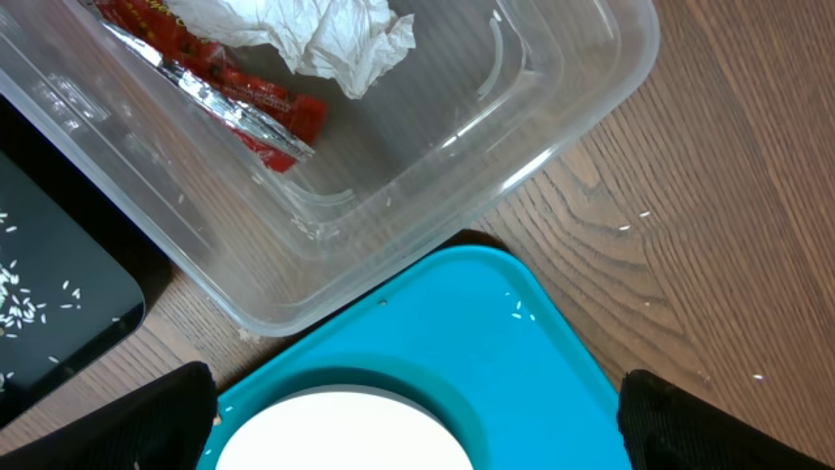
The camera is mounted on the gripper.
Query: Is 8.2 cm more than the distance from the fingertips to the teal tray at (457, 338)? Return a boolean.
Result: false
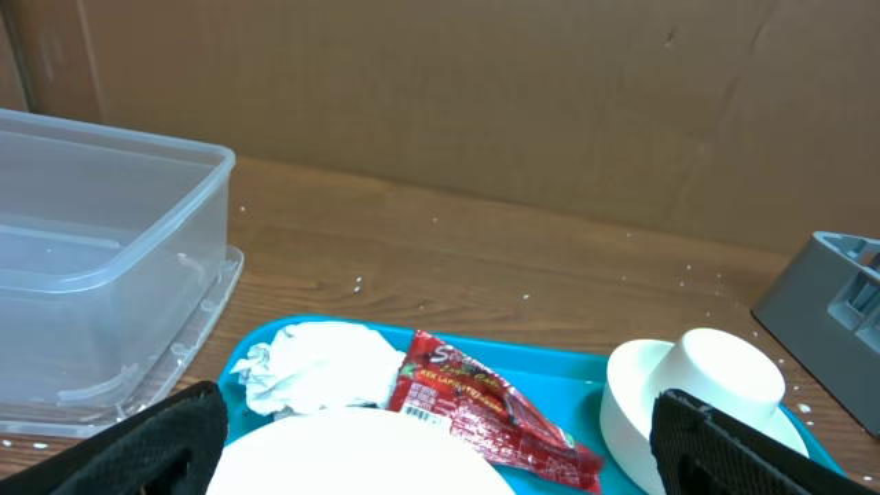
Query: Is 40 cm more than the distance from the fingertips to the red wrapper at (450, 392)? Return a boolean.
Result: true
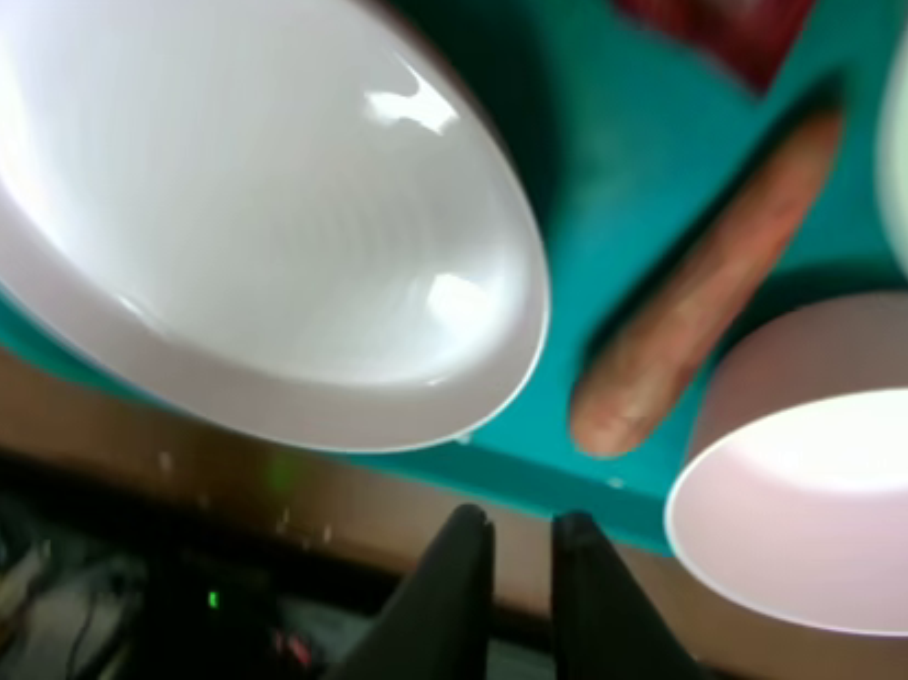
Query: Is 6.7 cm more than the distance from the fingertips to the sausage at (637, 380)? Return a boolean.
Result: false
